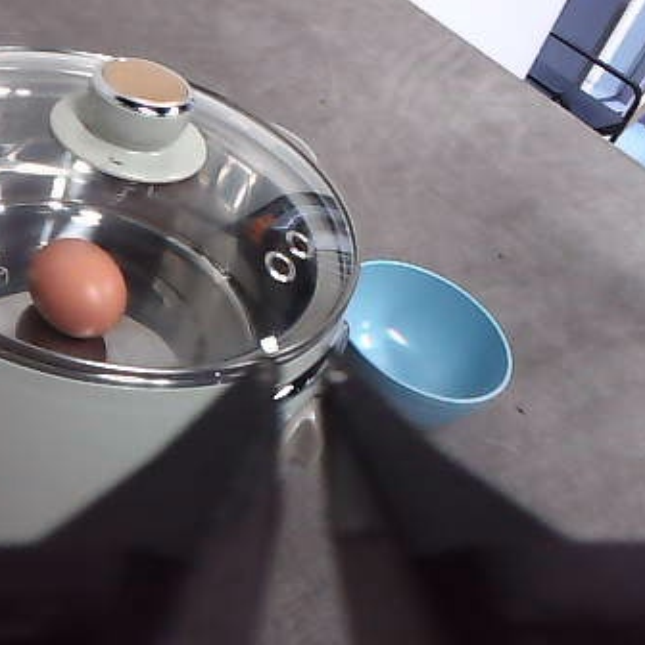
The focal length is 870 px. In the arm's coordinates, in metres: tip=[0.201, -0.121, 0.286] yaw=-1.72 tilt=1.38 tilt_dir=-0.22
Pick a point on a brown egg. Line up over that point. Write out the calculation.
Brown egg: at (77, 286)
Going straight down, the gripper lands: below the image
Offset right in the image ≈ -0.049 m
Offset up in the image ≈ 0.241 m
Image right, in the arm's axes = (cos(yaw), sin(yaw)) = (cos(-1.72), sin(-1.72)) = (-0.149, -0.989)
Image up, in the arm's axes = (-sin(yaw), cos(yaw)) = (0.989, -0.149)
Move = offset right × image right + offset up × image up = -0.049 × (-0.149, -0.989) + 0.241 × (0.989, -0.149) = (0.246, 0.013) m
New position = tip + move = (0.201, -0.121) + (0.246, 0.013) = (0.447, -0.108) m
Distance to move = √(0.246² + 0.013²) = 0.246 m
Lined up before moving (within 0.02 m)? 0.246 ≥ 0.02, so no
